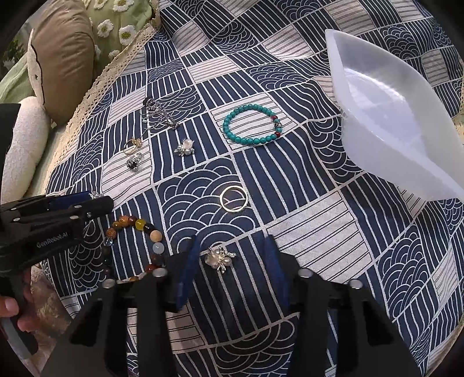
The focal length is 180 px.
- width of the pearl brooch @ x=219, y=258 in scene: 2.0 centimetres
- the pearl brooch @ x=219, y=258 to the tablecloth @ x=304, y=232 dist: 6.7 centimetres
